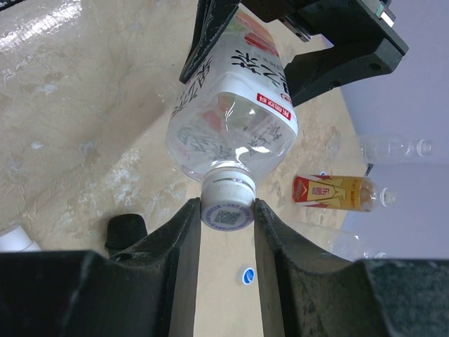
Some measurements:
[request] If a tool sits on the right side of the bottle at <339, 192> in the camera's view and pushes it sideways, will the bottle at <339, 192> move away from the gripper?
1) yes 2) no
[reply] 2
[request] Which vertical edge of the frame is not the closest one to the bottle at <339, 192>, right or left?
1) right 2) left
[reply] 2
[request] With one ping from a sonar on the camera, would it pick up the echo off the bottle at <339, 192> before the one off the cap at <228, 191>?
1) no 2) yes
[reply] 1
